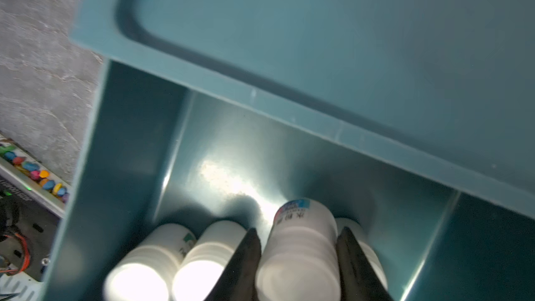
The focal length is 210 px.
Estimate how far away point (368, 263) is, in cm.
7.5
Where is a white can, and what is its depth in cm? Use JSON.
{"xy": [207, 259], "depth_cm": 10.6}
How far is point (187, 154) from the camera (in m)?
0.130
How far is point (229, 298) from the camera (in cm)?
6.3
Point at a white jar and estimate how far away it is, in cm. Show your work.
Position in the image: (297, 273)
Edges: (261, 256), (337, 256)
Size in the image = 337 - 261 = 76 px
Physical size ≈ 2.8 cm
Depth = focal length * physical size / size in the image = 210 * 2.8 / 76 = 7.7 cm
